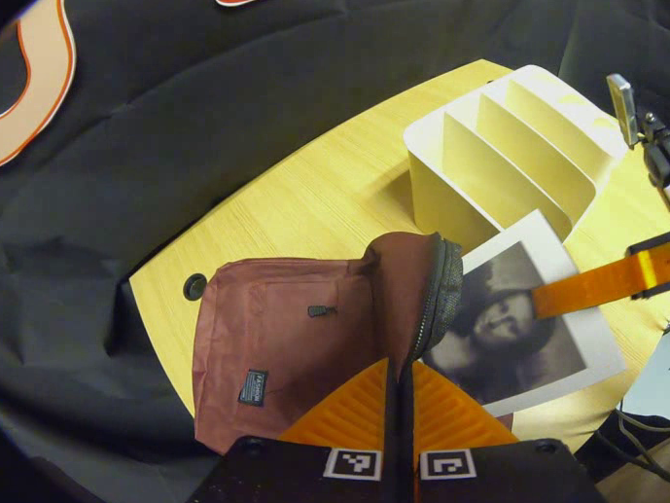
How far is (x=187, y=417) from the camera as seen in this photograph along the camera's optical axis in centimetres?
47.8

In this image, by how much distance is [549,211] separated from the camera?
11.91 inches

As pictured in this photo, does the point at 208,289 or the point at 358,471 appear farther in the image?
the point at 208,289

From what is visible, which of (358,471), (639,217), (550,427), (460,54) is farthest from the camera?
(460,54)

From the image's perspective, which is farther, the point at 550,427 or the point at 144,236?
the point at 144,236

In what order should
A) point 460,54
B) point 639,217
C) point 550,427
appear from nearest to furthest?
1. point 550,427
2. point 639,217
3. point 460,54

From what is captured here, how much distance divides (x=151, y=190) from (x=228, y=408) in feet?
1.211

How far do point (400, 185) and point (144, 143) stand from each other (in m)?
0.422

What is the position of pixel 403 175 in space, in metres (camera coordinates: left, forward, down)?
(-0.119, 0.530, -0.154)

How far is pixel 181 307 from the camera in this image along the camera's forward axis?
0.504m

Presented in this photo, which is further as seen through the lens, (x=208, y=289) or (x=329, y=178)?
(x=329, y=178)

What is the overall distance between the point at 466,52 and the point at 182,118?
2.427 ft

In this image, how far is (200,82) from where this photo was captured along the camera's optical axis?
1.096ft

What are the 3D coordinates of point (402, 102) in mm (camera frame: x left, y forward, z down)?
(-143, 636, -394)

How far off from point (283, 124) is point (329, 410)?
20.82 inches

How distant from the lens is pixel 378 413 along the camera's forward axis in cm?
9.6

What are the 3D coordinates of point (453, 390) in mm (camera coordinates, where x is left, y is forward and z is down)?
(-45, 106, 64)

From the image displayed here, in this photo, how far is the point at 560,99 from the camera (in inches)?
13.88

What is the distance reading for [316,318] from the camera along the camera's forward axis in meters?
0.335

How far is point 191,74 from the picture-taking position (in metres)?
0.315

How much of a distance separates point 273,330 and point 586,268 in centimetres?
45.6

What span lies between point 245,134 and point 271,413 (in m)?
0.456

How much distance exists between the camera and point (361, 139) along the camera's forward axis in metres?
0.596
